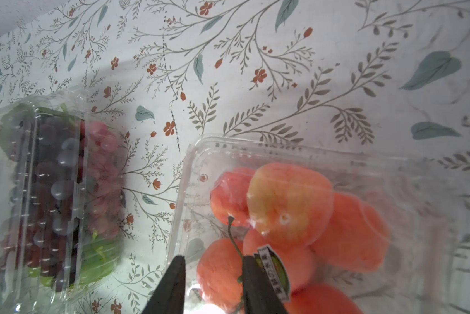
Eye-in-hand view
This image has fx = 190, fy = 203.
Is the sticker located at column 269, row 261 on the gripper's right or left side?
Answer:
right
